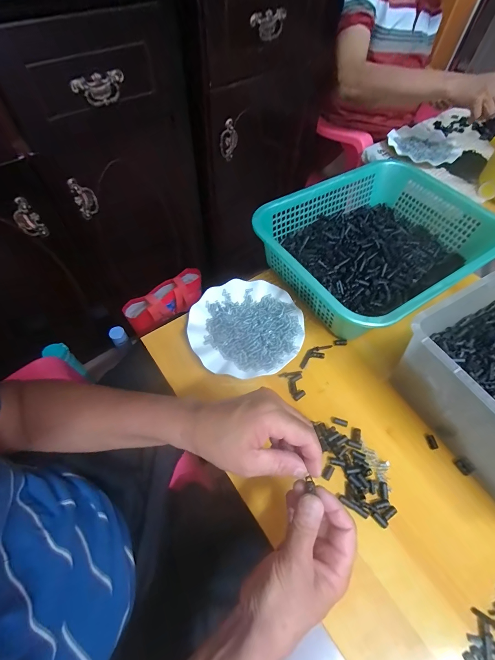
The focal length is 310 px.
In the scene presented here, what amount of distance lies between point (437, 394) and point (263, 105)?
2.516 feet

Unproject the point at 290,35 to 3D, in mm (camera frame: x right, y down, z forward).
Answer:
(93, -631, 654)

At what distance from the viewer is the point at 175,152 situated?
2.257 ft

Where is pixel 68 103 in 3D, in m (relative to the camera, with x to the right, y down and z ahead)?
(-0.291, -0.367, 0.495)

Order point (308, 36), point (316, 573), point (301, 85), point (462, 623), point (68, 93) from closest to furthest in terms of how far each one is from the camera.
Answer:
point (316, 573)
point (462, 623)
point (68, 93)
point (308, 36)
point (301, 85)

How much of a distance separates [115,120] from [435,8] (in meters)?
1.07

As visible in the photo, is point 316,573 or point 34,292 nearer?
point 316,573

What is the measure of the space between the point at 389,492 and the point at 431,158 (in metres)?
0.81

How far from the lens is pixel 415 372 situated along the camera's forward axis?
0.40 meters

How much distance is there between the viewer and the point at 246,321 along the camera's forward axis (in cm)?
49.4

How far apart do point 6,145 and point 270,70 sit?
56.9 cm

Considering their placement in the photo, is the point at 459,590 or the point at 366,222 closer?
the point at 459,590

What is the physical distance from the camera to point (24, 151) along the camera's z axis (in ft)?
1.66

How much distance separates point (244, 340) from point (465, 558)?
0.38m

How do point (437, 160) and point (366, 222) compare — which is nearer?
point (366, 222)

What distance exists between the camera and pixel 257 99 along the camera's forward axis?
2.418 feet

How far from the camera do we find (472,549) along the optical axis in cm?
36.1

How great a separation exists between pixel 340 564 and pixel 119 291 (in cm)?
86.7

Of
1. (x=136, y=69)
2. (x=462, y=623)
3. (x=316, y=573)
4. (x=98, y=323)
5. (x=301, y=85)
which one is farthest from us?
(x=98, y=323)

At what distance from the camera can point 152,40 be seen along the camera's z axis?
1.901ft

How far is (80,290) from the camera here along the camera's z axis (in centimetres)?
86.6

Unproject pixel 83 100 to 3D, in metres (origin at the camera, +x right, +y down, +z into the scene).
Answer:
(-0.269, -0.377, 0.502)

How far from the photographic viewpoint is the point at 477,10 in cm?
119.3
